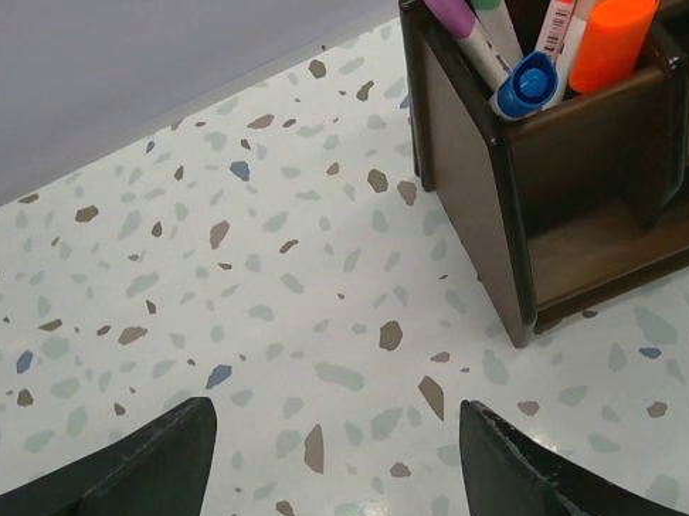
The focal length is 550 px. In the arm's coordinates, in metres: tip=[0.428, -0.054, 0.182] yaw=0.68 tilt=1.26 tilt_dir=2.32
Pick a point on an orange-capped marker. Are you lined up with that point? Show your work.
Orange-capped marker: at (620, 20)
Going straight down, the gripper lands at: (415, 489)
Gap right in the image ≈ 0.100 m
Gap up in the image ≈ 0.144 m
Image right, in the arm's axes = (cos(yaw), sin(yaw)) = (cos(0.68), sin(0.68)) = (0.778, 0.629)
Image up, in the arm's axes = (-sin(yaw), cos(yaw)) = (-0.629, 0.778)
Move = gap right × image right + gap up × image up = 0.100 × (0.778, 0.629) + 0.144 × (-0.629, 0.778) = (-0.013, 0.175) m
Goal = tip + move = (0.428, -0.054) + (-0.013, 0.175) = (0.415, 0.121) m
Distance to move = √((-0.013)² + 0.175²) = 0.175 m
Lined up (within 0.02 m)? 0.175 ≥ 0.02, so no
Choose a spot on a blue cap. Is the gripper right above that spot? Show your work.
Blue cap: at (529, 87)
Going straight down, the gripper lands at: (415, 489)
Gap right in the image ≈ 0.062 m
Gap up in the image ≈ 0.104 m
Image right, in the arm's axes = (cos(yaw), sin(yaw)) = (cos(0.68), sin(0.68)) = (0.778, 0.629)
Image up, in the arm's axes = (-sin(yaw), cos(yaw)) = (-0.629, 0.778)
Move = gap right × image right + gap up × image up = 0.062 × (0.778, 0.629) + 0.104 × (-0.629, 0.778) = (-0.017, 0.120) m
Goal = tip + move = (0.428, -0.054) + (-0.017, 0.120) = (0.411, 0.066) m
Distance to move = √((-0.017)² + 0.120²) = 0.121 m
Lined up (within 0.02 m)? 0.121 ≥ 0.02, so no
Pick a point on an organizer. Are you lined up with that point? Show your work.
Organizer: at (576, 203)
Going straight down, the gripper lands at: (415, 489)
Gap right in the image ≈ 0.097 m
Gap up in the image ≈ 0.135 m
Image right, in the arm's axes = (cos(yaw), sin(yaw)) = (cos(0.68), sin(0.68)) = (0.778, 0.629)
Image up, in the arm's axes = (-sin(yaw), cos(yaw)) = (-0.629, 0.778)
Move = gap right × image right + gap up × image up = 0.097 × (0.778, 0.629) + 0.135 × (-0.629, 0.778) = (-0.009, 0.166) m
Goal = tip + move = (0.428, -0.054) + (-0.009, 0.166) = (0.419, 0.112) m
Distance to move = √((-0.009)² + 0.166²) = 0.166 m
Lined up (within 0.02 m)? 0.166 ≥ 0.02, so no
